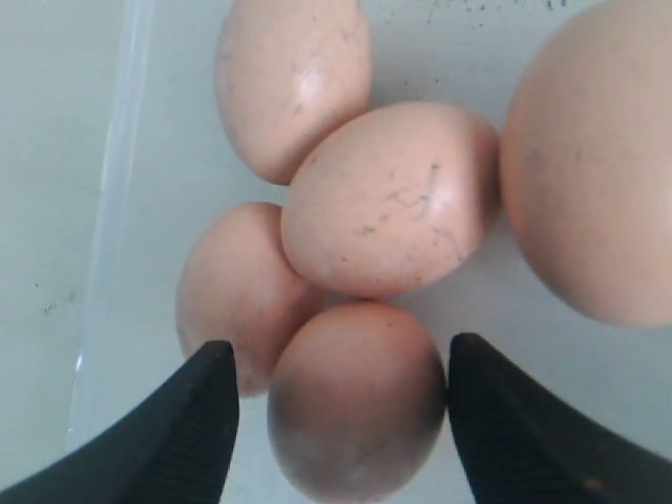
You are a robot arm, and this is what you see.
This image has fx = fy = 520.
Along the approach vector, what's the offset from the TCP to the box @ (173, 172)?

11.4cm

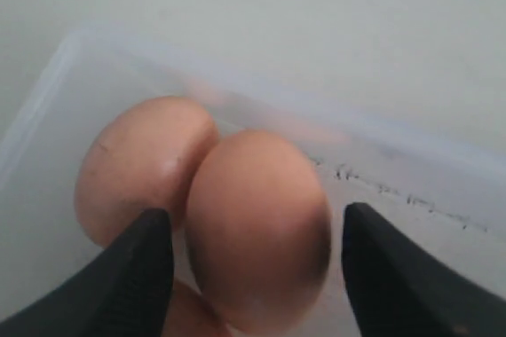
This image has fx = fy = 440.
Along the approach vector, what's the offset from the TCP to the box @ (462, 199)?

2.1cm

